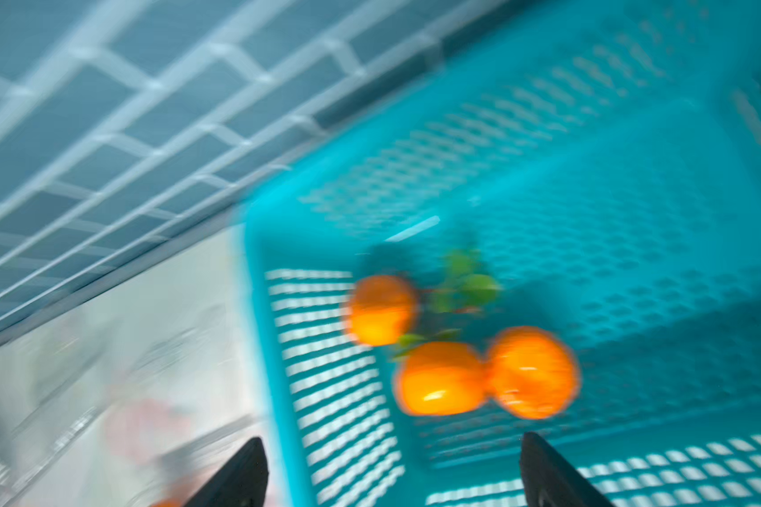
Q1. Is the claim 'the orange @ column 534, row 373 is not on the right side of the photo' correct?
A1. No

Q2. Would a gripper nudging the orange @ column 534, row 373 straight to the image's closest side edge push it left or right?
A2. Right

